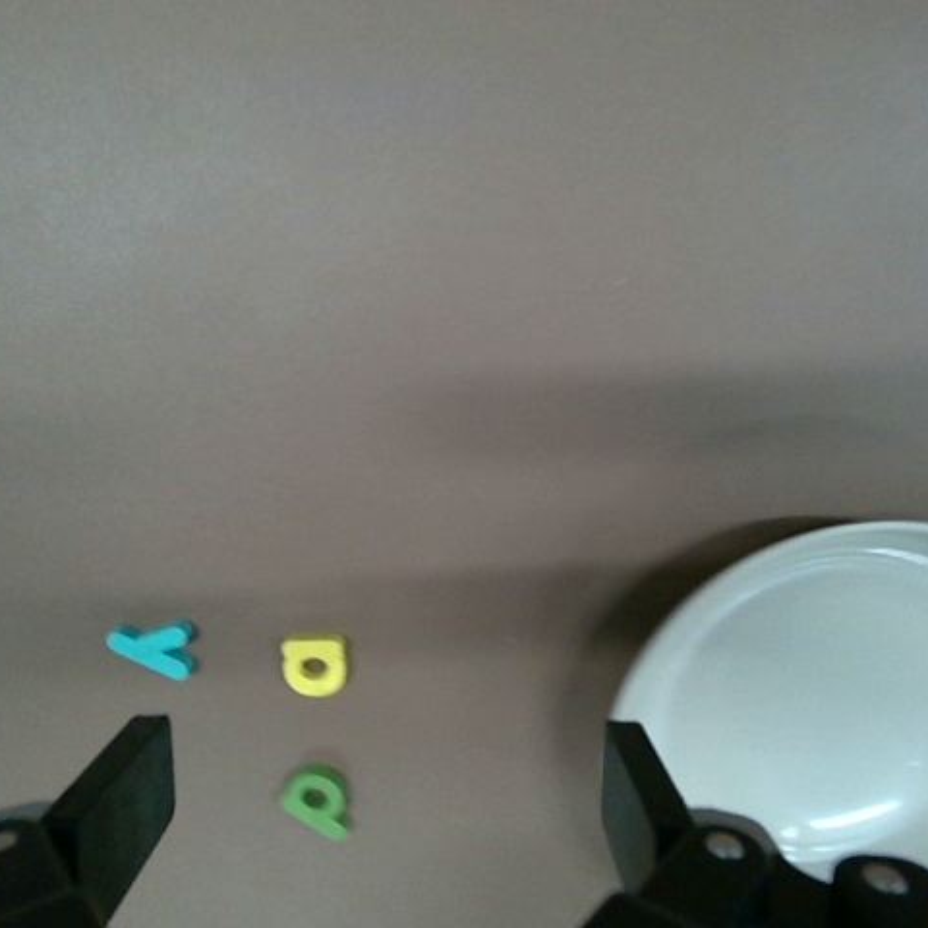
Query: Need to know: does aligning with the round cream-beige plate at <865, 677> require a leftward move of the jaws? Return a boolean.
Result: false
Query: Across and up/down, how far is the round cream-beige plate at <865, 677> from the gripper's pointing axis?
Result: right 7.3in; down 1.7in
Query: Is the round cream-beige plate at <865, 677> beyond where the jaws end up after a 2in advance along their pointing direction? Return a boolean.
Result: true
